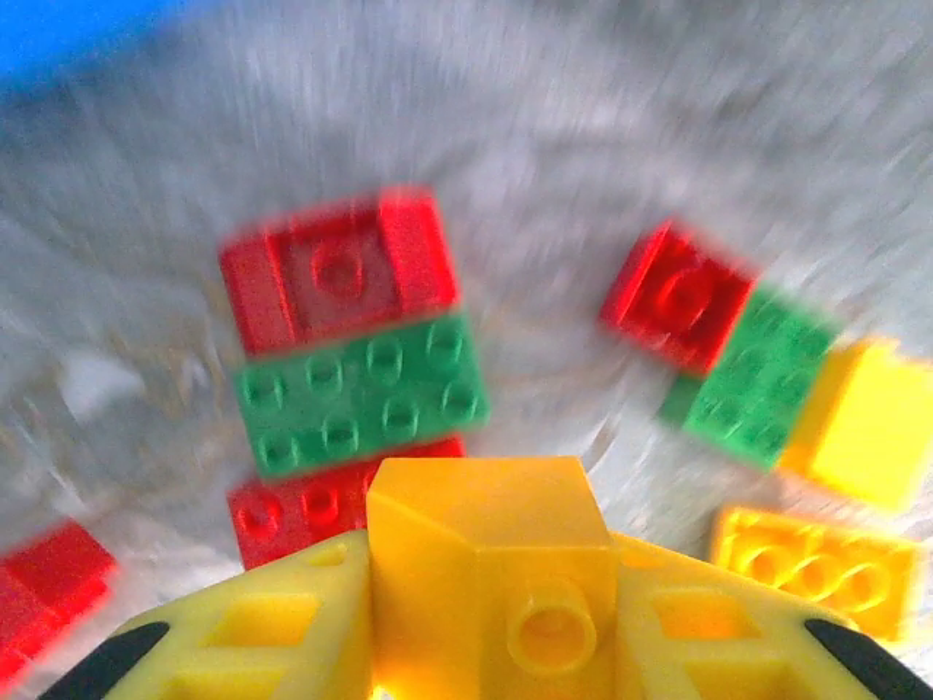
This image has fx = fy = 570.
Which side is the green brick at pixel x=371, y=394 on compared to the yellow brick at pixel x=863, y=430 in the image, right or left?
Left
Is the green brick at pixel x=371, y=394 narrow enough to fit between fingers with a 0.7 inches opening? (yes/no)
No
